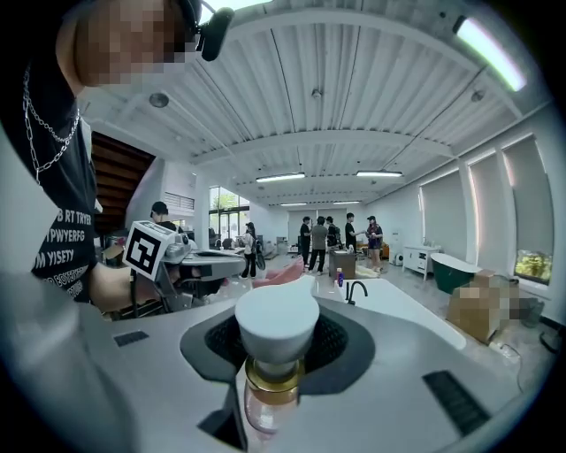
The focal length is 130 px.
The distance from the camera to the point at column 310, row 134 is 1.87 m.
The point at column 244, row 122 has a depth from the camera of 1.65 m.
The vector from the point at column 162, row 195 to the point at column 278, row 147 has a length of 2.22 m.
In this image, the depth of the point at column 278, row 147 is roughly 2.03 m.
